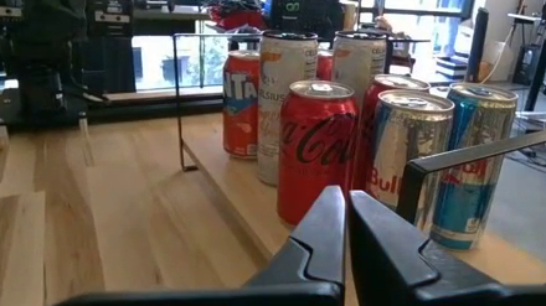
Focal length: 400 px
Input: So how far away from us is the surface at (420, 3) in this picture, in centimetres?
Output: 454.5 cm
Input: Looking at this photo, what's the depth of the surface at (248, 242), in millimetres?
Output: 422 mm
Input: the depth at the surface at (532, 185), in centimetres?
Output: 245.4 cm
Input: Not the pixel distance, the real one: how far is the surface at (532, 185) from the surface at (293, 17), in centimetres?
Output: 187.0 cm
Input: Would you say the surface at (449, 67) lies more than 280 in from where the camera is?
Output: no
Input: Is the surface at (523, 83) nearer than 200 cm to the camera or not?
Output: no
